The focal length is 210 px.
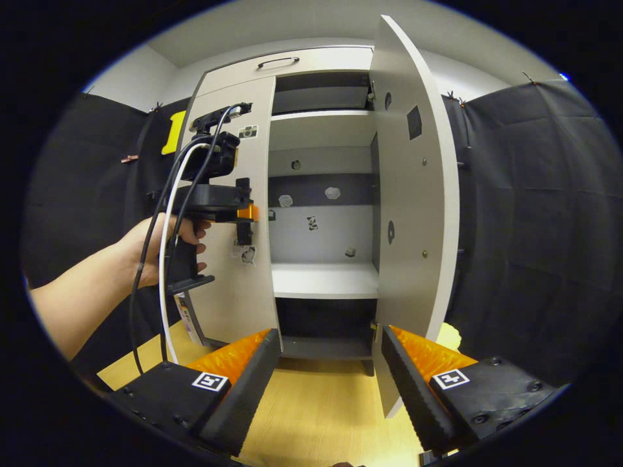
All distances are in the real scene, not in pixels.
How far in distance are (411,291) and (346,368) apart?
477mm

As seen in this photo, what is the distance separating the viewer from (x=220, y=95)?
371 mm

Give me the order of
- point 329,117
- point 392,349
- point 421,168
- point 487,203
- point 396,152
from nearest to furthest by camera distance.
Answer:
point 392,349, point 421,168, point 396,152, point 329,117, point 487,203

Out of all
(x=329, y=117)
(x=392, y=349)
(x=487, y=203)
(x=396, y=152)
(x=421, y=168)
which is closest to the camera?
(x=392, y=349)

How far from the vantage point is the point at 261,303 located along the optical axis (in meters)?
0.420

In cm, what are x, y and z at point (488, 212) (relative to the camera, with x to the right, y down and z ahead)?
(74.2, -10.9, 64.2)

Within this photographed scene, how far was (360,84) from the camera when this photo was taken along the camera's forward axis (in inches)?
16.56

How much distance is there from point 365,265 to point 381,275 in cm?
23.3

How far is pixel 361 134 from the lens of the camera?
506 mm

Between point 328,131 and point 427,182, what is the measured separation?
0.427 m

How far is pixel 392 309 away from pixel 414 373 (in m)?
0.221

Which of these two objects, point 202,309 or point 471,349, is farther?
point 471,349

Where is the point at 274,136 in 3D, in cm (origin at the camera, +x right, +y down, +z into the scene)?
(-10.9, -30.6, 51.8)

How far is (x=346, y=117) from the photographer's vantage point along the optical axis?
405 mm

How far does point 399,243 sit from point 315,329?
466mm

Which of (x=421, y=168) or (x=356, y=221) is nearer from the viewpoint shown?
(x=421, y=168)

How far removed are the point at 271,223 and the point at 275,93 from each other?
0.481 m

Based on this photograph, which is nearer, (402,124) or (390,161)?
(402,124)

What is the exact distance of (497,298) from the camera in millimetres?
619

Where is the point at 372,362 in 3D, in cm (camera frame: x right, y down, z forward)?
(15.7, 40.2, 44.8)

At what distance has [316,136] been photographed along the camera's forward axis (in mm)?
530

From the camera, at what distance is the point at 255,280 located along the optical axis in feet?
1.351

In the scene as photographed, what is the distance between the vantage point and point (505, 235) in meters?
0.614
